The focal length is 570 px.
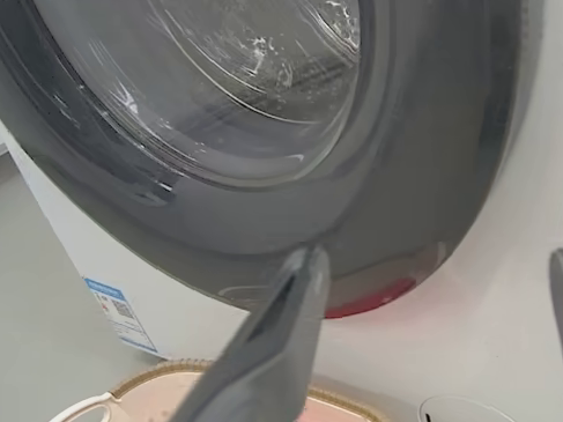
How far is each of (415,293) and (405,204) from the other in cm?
11.6

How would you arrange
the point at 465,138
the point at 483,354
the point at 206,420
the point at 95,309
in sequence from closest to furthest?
the point at 206,420, the point at 465,138, the point at 483,354, the point at 95,309

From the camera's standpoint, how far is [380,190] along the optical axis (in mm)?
317

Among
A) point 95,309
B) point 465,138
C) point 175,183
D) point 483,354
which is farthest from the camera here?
point 95,309

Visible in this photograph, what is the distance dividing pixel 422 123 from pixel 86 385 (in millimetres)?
626

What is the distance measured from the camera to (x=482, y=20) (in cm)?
23.1

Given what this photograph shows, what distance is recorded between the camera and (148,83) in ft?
1.659

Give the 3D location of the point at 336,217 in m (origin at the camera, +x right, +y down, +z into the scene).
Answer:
(0.034, 0.003, 0.351)

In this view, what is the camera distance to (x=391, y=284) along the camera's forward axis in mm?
344

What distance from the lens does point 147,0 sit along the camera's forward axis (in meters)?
0.471

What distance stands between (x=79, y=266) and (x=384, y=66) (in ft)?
1.639

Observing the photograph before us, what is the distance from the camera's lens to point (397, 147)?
298 millimetres

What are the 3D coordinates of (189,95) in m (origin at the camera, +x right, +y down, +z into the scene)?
(-0.071, -0.094, 0.500)

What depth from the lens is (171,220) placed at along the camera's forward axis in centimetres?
46.8

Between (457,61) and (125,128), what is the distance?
1.047 feet

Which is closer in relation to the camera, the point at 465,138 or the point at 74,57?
the point at 465,138

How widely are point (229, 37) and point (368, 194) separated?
185 mm

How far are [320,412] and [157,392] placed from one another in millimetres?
154

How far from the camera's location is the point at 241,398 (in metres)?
0.080

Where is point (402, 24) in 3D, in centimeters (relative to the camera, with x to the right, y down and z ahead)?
(5.5, -8.5, 26.0)

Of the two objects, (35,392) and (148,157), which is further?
(35,392)

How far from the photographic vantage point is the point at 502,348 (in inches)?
15.11

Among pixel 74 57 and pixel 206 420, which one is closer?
pixel 206 420
